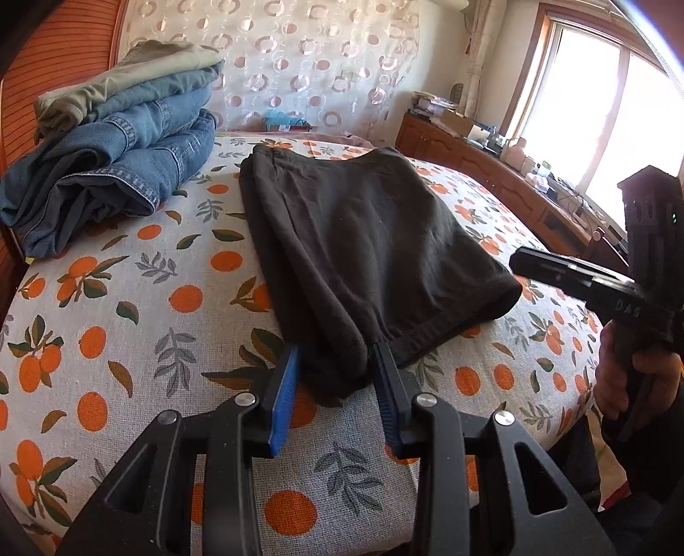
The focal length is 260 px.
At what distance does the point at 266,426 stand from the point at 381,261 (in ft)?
0.44

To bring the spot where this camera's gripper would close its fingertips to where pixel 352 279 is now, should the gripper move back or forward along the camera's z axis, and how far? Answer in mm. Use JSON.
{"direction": "forward", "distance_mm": 26}

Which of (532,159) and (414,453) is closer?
(414,453)

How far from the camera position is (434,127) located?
65.55 inches

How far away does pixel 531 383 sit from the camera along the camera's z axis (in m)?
0.15

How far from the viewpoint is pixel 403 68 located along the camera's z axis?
1572 millimetres

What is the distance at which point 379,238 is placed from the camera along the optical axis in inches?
7.63

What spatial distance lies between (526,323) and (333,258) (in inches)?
7.47

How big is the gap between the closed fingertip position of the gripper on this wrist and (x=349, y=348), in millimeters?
16

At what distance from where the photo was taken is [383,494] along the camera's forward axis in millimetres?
90

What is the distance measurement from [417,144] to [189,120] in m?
2.10

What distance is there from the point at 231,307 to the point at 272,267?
0.04 metres

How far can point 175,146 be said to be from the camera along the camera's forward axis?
0.18 metres

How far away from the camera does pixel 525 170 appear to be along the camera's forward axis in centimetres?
127.9

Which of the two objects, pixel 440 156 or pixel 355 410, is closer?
pixel 355 410

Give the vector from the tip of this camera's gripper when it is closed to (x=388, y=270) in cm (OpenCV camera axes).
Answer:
(3.5, -4.6, 4.4)

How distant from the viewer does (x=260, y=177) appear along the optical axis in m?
0.22

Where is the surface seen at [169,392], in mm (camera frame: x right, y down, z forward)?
(-78, 50, 99)

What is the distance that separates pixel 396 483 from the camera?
0.10 m

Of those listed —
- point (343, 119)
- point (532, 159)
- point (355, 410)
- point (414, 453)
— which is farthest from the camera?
point (343, 119)

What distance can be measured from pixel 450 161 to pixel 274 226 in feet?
6.11

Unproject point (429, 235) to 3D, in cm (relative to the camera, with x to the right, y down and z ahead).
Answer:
(7.5, -4.1, 20.1)

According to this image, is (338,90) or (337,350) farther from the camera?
(338,90)

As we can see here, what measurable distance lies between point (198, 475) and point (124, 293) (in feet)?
0.38

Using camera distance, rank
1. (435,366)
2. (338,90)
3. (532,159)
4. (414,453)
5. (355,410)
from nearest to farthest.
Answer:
(414,453), (355,410), (435,366), (532,159), (338,90)

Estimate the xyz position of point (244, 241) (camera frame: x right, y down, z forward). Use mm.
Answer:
(-67, -34, 184)

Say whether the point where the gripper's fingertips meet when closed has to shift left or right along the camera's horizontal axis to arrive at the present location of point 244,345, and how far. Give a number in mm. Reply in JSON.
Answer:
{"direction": "left", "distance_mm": 47}
